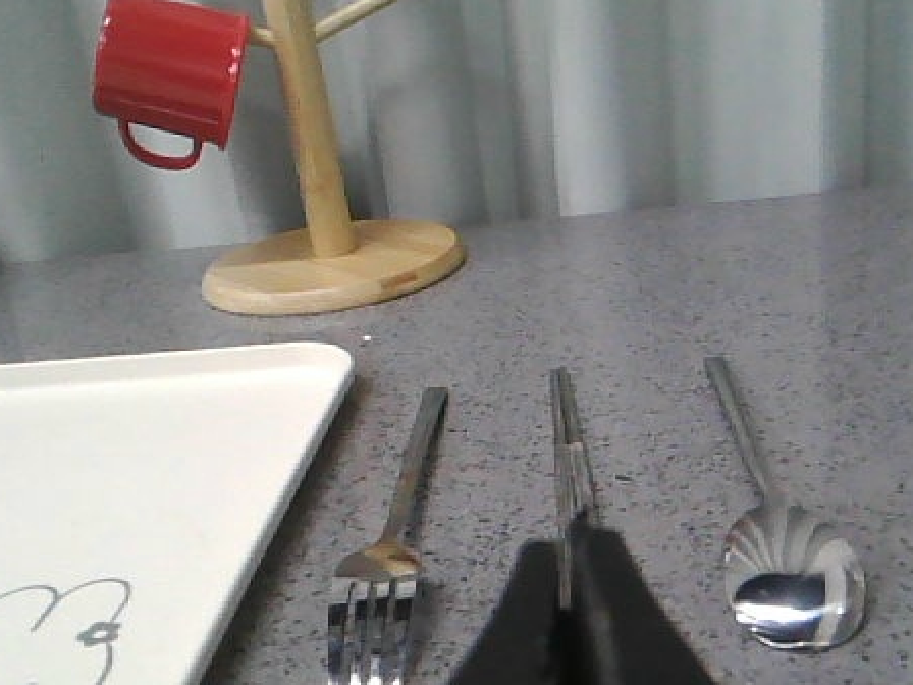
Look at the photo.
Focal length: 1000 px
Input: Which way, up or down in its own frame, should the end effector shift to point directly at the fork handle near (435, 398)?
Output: Down.
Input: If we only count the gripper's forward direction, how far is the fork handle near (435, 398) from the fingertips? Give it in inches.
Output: ~10.9 inches.
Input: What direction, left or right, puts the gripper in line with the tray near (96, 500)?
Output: Left.
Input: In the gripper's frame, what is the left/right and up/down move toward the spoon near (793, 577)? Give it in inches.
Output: Right by 2.3 inches / down by 3.2 inches.
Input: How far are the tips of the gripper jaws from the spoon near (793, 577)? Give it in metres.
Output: ~0.164 metres.
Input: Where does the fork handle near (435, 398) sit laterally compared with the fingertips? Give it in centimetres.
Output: Left by 5.4 centimetres.
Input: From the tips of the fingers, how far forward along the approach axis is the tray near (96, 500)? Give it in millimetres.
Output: ~216 millimetres.
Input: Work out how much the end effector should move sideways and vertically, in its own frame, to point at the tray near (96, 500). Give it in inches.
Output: Left by 6.6 inches / down by 4.3 inches.
